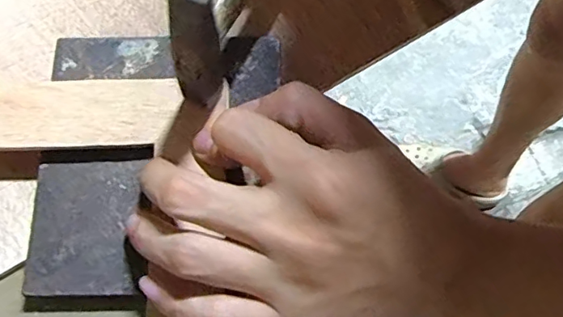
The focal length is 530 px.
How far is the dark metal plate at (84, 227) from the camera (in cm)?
24.7
